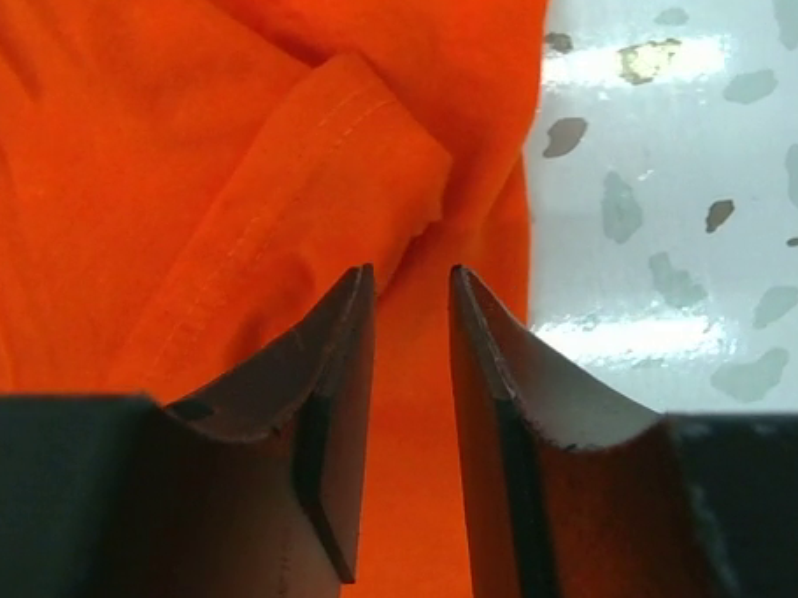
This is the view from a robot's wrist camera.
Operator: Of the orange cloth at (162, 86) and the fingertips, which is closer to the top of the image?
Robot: the orange cloth at (162, 86)
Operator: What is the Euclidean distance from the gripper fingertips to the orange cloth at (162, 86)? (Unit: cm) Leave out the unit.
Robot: 8.6
